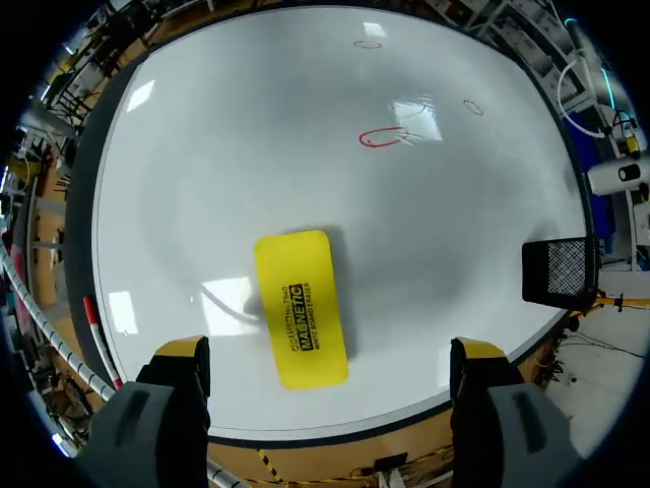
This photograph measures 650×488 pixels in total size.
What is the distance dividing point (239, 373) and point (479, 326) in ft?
0.769

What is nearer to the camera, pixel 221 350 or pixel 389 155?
pixel 221 350

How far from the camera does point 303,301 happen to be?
132 mm

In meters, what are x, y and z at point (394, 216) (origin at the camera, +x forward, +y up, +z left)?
(0.167, 0.026, -0.052)

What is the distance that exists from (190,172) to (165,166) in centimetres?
3.8

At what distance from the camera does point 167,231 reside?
15.0 cm

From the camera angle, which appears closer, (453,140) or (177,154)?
(177,154)

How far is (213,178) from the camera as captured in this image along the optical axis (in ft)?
0.512

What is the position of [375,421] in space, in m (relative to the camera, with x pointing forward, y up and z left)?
(0.157, -0.170, -0.044)

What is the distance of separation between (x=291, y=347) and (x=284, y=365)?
1.6 centimetres

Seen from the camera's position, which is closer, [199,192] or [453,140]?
[199,192]

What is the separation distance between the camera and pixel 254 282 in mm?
155

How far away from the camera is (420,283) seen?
16.6 centimetres

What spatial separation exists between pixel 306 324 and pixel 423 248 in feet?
0.365

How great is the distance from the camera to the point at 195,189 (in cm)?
15.4

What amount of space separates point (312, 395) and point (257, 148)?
21.7 cm

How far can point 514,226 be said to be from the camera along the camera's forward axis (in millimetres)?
180

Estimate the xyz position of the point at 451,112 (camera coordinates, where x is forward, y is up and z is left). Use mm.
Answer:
(180, 156, -139)

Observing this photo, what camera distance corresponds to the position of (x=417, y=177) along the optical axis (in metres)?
0.171

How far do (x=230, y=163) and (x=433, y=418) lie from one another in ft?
1.093

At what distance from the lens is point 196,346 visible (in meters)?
0.073
